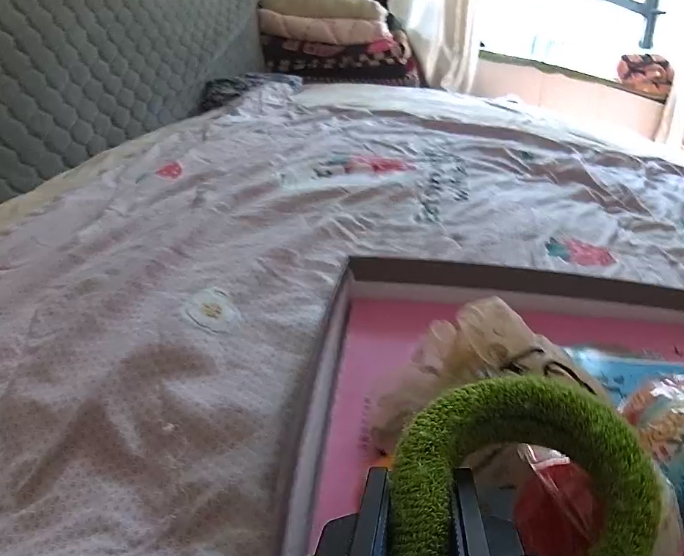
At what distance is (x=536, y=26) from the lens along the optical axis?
2780 millimetres

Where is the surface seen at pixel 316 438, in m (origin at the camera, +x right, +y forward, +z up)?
(-0.011, 0.176, -0.064)

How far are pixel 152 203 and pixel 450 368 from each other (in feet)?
1.193

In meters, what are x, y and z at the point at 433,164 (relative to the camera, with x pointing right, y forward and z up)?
(0.109, 0.550, 0.144)

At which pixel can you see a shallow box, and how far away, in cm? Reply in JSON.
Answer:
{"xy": [549, 281], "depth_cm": 27.4}

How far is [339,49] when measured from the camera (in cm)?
164.9

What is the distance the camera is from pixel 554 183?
0.540m

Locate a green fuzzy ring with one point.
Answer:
[537,435]

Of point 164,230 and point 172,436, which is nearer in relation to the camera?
point 172,436

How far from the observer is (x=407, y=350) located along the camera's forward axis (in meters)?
0.242

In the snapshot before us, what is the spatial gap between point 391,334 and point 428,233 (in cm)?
15.3

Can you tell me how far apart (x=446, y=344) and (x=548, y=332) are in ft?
0.346

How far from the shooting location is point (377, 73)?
1.706m

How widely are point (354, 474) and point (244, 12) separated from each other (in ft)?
5.214

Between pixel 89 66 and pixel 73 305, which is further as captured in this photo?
pixel 89 66

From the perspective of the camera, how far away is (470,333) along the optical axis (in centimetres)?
18.0

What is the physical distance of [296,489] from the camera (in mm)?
142

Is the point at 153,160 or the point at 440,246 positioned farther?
the point at 153,160

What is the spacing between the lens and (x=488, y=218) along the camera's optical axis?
0.415 metres
